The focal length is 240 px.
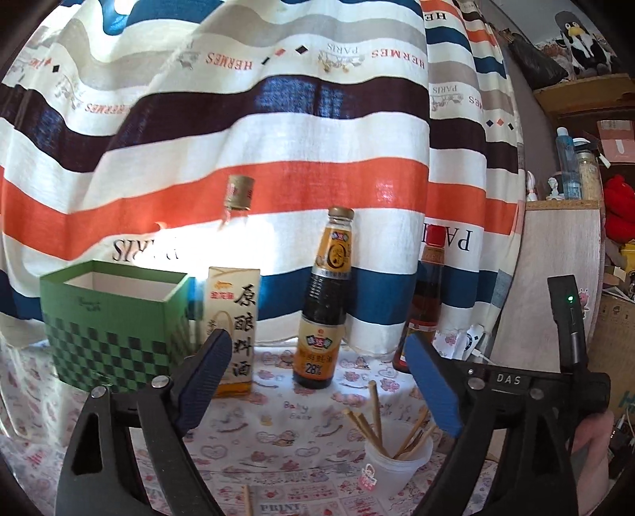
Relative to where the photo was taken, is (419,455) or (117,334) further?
(419,455)

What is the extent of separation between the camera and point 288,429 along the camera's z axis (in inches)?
10.30

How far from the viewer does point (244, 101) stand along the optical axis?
263 mm

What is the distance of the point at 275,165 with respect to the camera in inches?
10.93

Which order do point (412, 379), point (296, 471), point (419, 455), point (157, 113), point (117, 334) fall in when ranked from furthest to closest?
point (412, 379) > point (296, 471) > point (419, 455) > point (157, 113) > point (117, 334)

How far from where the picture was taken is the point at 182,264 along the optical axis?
0.928ft

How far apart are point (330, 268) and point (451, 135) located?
32.8 cm

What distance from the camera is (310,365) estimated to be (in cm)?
30.7

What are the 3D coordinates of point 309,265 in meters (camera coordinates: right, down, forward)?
(-0.009, 0.001, 0.327)

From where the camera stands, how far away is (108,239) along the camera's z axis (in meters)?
0.25

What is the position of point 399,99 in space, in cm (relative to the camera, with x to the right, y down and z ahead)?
(11.0, -21.7, 25.3)

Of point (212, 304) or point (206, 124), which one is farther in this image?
point (206, 124)

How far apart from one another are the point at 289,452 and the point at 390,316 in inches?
9.50

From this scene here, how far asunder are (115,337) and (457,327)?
491 mm

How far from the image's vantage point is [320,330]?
0.986 feet

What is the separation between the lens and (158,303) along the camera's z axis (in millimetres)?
180

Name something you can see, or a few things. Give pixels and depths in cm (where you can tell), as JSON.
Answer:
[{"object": "white plastic cup", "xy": [393, 472]}, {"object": "green checkered box", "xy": [115, 330], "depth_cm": 16.7}]

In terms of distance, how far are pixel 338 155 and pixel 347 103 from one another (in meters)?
0.08
